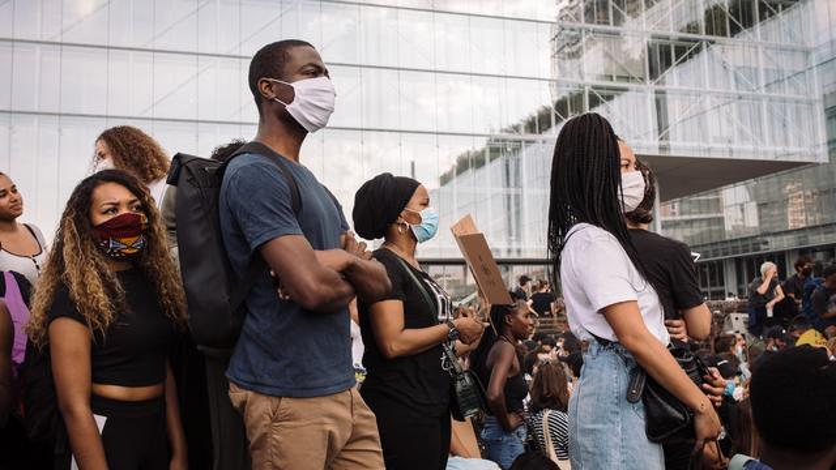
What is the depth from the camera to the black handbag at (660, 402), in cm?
250.2
